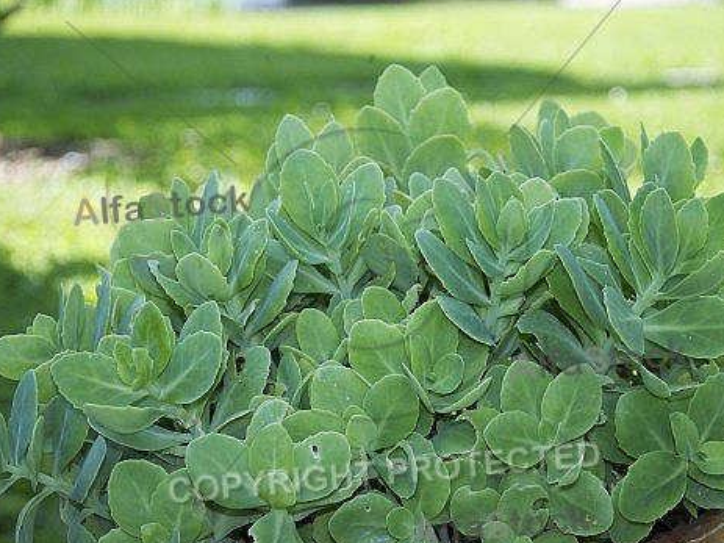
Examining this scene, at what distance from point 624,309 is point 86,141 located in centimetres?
701

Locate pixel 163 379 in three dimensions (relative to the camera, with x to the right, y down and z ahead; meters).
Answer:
(-0.16, 0.09, 1.07)

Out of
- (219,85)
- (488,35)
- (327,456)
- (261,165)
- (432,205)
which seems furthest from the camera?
(488,35)

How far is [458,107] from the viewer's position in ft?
4.54

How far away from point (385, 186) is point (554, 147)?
0.62 ft

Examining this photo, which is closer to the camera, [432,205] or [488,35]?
[432,205]

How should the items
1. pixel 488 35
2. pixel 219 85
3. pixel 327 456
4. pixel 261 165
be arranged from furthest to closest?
pixel 488 35
pixel 219 85
pixel 261 165
pixel 327 456

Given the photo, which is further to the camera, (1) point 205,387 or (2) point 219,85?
(2) point 219,85

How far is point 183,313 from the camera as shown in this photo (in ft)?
4.22

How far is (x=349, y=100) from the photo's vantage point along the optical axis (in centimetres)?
883

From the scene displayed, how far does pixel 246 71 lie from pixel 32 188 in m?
5.18

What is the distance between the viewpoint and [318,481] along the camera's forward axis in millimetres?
1026

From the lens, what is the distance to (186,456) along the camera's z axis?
103cm

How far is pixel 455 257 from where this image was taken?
1.14m

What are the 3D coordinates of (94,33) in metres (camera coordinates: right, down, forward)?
(-3.16, -2.81, 15.97)

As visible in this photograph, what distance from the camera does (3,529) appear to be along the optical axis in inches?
117

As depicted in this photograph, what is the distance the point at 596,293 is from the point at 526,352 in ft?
0.34

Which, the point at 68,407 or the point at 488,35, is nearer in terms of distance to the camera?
the point at 68,407

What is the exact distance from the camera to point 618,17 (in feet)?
59.3

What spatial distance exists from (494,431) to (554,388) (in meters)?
0.06

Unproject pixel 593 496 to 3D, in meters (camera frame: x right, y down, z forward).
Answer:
(0.19, 0.18, 1.09)

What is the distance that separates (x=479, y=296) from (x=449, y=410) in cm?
10

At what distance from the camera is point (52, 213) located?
600 centimetres
